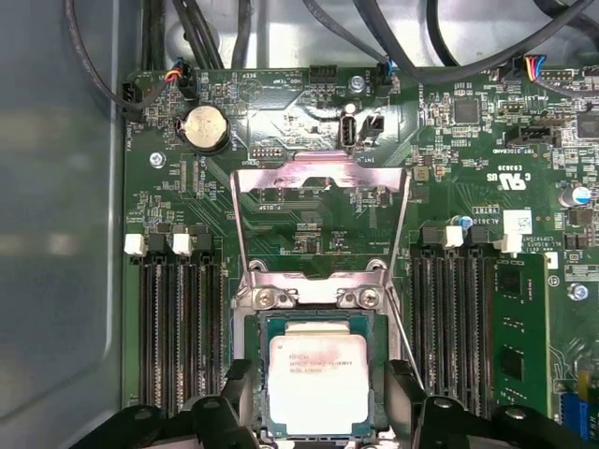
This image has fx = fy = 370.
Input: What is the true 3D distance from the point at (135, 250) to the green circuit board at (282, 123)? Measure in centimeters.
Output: about 8.7 centimetres
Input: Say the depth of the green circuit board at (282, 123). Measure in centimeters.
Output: about 17.6 centimetres
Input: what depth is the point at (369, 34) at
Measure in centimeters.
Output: about 19.1 centimetres
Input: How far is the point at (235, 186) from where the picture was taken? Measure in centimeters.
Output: about 17.3 centimetres
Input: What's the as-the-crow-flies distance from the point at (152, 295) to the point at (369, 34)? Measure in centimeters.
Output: about 16.9 centimetres
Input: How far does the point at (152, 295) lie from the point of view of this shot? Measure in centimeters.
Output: about 16.9 centimetres
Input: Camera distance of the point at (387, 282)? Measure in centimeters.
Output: about 17.0 centimetres
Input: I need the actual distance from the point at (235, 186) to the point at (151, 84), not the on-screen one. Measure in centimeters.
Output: about 6.4 centimetres
